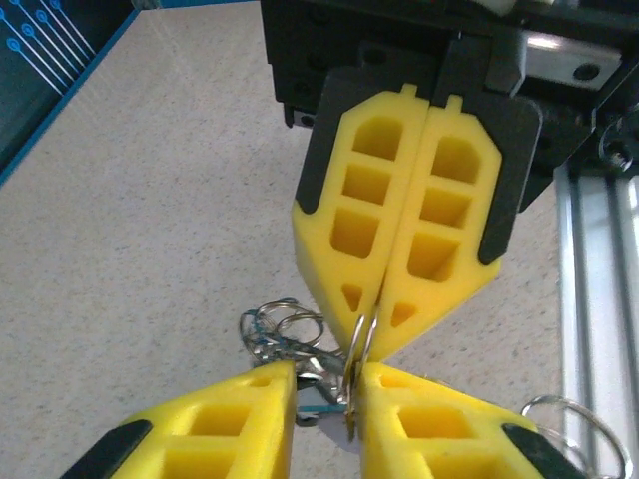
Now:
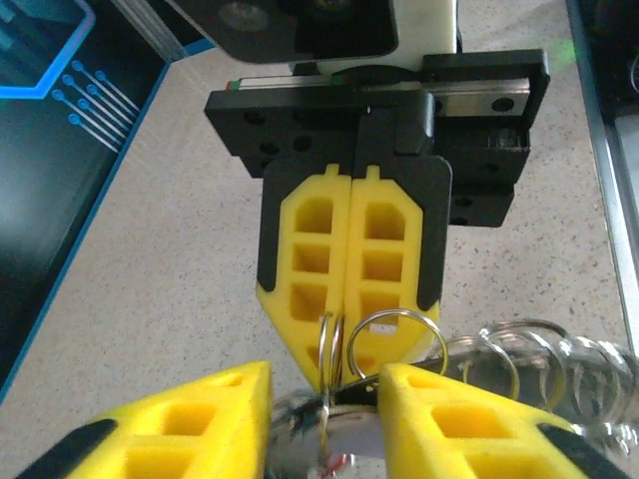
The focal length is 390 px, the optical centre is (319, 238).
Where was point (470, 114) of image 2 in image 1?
moved
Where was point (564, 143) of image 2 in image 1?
hidden
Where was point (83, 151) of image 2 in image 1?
[18, 84]
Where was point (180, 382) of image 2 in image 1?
[99, 367]
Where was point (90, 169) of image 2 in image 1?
[24, 106]
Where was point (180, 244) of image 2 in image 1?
[121, 214]
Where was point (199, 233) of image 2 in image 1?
[145, 205]
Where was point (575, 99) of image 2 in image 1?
hidden
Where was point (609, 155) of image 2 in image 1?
[569, 210]
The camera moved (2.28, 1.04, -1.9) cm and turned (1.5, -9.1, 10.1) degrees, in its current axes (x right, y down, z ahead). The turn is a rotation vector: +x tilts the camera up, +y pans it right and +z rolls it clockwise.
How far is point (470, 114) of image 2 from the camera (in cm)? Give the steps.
Match in image 1: it moved, so can't triangulate
Depth ≈ 11.7 cm
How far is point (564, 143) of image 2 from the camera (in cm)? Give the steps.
Match in image 1: hidden, so can't triangulate
Depth ≈ 35.4 cm
